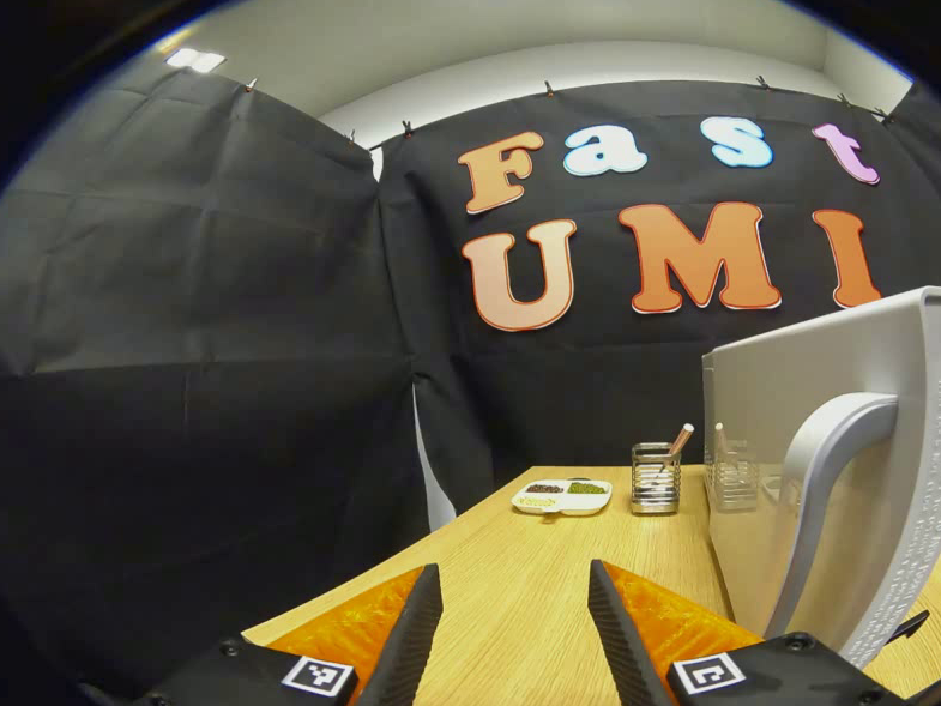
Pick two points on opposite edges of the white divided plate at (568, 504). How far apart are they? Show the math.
Physical size ≈ 16.3 cm
Opposite edges: (513, 497), (610, 497)
Apparent size = 610 - 513 = 97 px
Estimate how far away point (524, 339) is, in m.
0.963
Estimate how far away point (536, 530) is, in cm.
50.5
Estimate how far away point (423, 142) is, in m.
1.044
